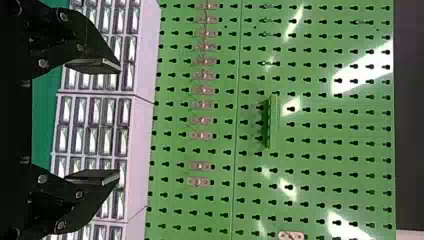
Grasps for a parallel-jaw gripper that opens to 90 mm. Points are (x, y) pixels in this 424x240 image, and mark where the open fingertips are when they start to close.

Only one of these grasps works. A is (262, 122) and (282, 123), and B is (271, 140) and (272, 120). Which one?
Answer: A

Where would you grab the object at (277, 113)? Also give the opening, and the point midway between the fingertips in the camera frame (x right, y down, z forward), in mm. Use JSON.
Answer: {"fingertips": [[264, 123], [280, 124]], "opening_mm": 48, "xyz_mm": [178, 6, 650]}

